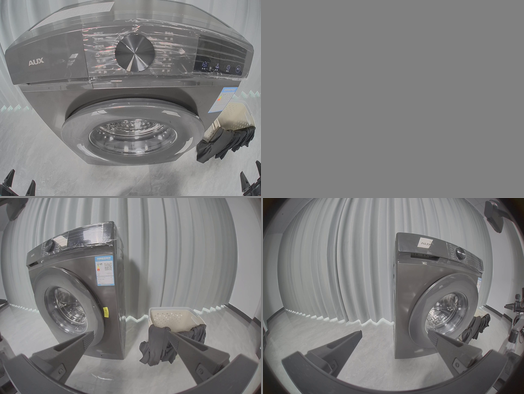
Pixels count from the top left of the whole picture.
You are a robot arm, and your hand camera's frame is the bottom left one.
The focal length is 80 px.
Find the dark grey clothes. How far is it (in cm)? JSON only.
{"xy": [158, 348], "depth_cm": 38.3}
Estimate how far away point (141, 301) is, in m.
0.92
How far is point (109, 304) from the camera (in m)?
0.33
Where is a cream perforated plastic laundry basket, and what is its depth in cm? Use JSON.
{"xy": [173, 317], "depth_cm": 62.4}
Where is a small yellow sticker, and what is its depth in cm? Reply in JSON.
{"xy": [105, 312], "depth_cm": 33.9}
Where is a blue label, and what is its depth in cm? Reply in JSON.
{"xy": [104, 269], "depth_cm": 27.6}
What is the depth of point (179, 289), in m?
0.92
